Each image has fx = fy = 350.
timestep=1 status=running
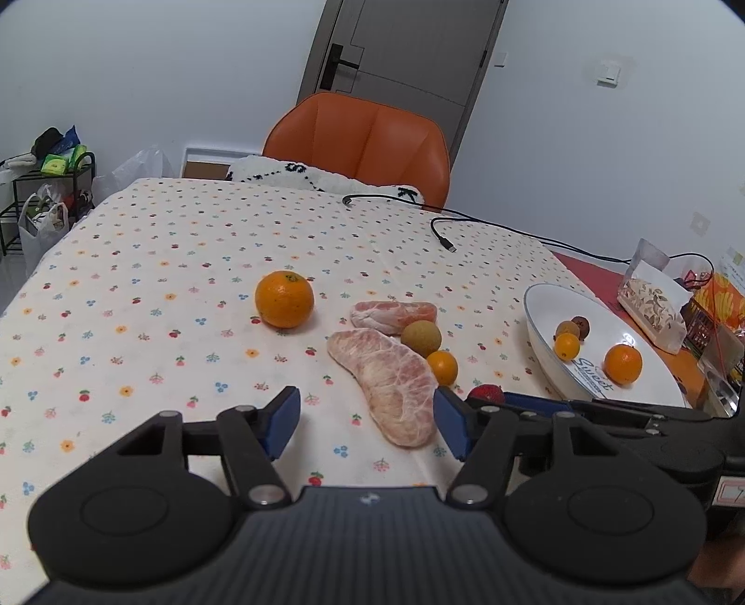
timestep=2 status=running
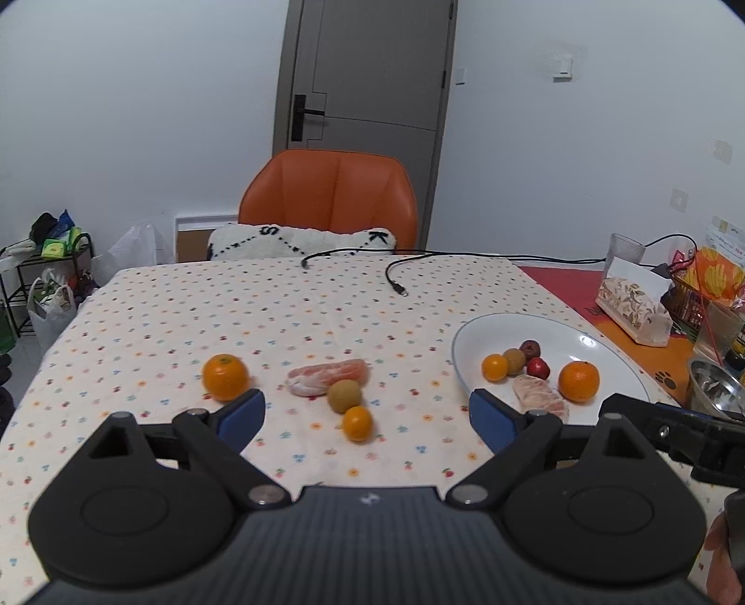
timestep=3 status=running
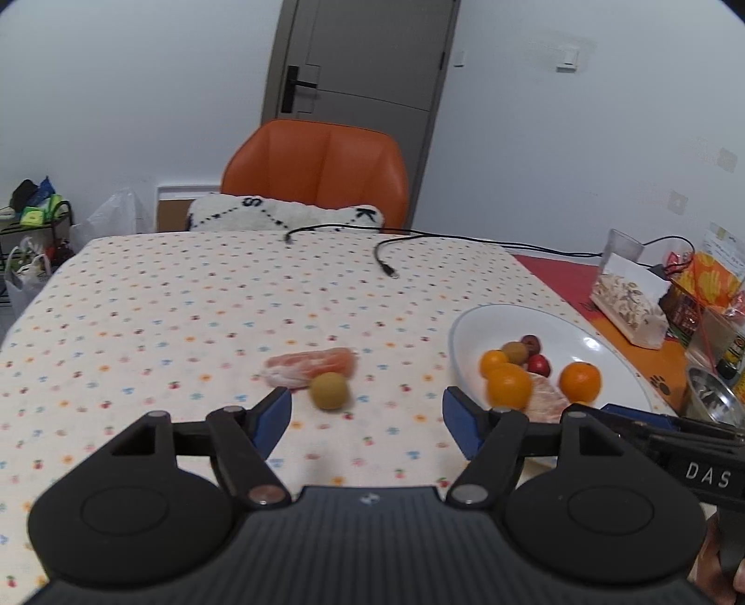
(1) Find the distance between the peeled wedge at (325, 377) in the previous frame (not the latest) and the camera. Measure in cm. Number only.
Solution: 27.0
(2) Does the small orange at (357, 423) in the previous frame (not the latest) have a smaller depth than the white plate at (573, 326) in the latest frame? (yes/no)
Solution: Yes.
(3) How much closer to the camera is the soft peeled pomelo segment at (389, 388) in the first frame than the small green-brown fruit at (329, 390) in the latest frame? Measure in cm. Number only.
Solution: 3.5
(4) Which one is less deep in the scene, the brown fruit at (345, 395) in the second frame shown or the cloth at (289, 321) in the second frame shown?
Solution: brown fruit
